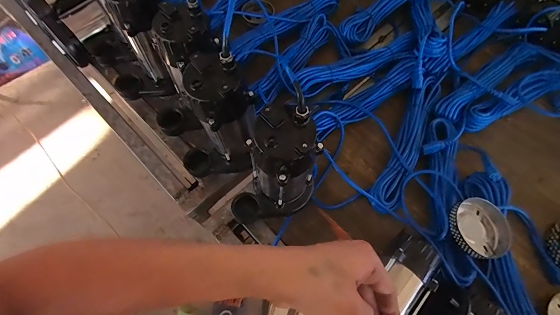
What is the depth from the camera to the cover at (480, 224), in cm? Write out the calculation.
Opposite edges: (449, 228), (510, 228)
Actual span across the view ≈ 11.3 cm
Span in pixels = 510 - 449 = 61 px
Focal length ≈ 300 px
Distance = focal length × actual span / span in pixels = 300 × 11.3 / 61 = 55.6 cm
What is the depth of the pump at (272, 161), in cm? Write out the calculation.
Opposite edges: (296, 81), (261, 218)
Actual span across the view ≈ 22.6 cm
Span in pixels = √((296 - 261)² + (218 - 81)²) = 141 px
Distance = focal length × actual span / span in pixels = 300 × 22.6 / 141 = 48.1 cm
